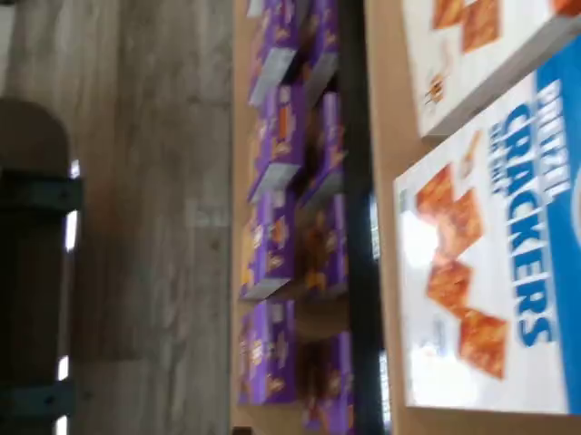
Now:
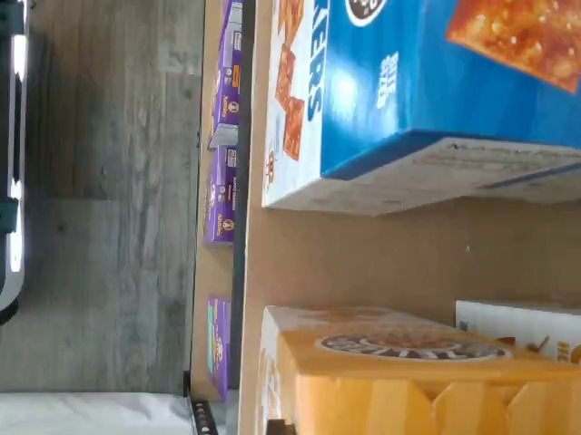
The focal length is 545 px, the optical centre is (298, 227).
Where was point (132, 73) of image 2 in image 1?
[161, 230]
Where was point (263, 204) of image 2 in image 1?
[407, 403]
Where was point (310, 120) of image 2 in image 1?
[527, 344]
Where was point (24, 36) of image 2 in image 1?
[78, 209]
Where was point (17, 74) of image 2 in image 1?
[69, 246]
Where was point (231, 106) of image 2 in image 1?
[273, 262]
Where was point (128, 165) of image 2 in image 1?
[156, 321]
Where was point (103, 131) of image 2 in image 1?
[132, 289]
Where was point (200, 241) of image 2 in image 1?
[234, 399]
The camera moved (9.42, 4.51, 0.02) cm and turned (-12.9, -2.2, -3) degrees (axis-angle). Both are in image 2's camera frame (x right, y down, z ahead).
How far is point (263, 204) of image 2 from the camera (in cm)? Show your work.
In image 1: (407, 403)
Lens distortion: small
With the camera's turn undone = (407, 403) rotated by (12.9, 2.2, 3) degrees = (418, 281)
Disparity in x = 418 - 263 = 155 px
Pixels from centre = 418 - 298 = 120 px
Depth = (focal length × move right - pixels from centre × move ahead) / disparity = (545 × 9.42 - 120 × 0.02) / 155 = (5133.9 - 2.4) / 155 = 5131.5 / 155 = 33.1 cm
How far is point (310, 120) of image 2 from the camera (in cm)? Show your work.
In image 1: (527, 344)
Lens distortion: small
With the camera's turn undone = (527, 344) rotated by (12.9, 2.2, 3) degrees = (543, 233)
Disparity in x = 543 - 310 = 233 px
Pixels from centre = 543 - 298 = 245 px
Depth = (focal length × move right - pixels from centre × move ahead) / disparity = (545 × 9.42 - 245 × 0.02) / 233 = (5133.9 - 4.9) / 233 = 5129 / 233 = 22.0 cm
